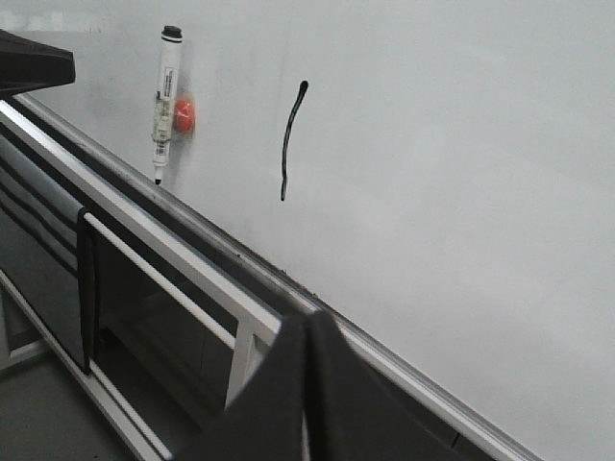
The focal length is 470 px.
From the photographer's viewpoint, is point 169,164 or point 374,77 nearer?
point 374,77

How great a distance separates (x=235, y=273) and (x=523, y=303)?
9.39 inches

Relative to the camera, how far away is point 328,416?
7.1 centimetres

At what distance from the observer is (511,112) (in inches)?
9.04

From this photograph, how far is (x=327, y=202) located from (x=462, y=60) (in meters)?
0.125

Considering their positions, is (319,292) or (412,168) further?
(319,292)

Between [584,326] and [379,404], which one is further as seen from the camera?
[584,326]

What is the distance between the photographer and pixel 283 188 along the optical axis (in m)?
0.344

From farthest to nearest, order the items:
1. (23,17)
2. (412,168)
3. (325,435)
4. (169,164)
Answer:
(23,17), (169,164), (412,168), (325,435)

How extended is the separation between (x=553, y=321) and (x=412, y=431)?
0.206 m

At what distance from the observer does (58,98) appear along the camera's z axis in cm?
55.7

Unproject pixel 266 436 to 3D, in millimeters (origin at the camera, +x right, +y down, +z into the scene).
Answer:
(-6, 30, 65)

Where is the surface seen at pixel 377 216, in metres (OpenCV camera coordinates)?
(0.042, -0.002, 0.296)

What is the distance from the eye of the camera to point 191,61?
1.243 feet

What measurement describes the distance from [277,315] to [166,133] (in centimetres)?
17.8

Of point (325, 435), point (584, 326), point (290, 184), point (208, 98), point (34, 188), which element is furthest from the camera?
point (34, 188)

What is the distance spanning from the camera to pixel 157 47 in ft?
1.328

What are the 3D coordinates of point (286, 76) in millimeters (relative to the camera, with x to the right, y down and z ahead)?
(-16, -97, 317)

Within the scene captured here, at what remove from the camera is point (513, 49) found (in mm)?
222

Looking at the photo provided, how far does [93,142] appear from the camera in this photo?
0.527 m

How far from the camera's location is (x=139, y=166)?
47.3 cm

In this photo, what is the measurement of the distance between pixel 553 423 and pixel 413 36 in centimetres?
22.0

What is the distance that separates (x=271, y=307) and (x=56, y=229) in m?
0.410
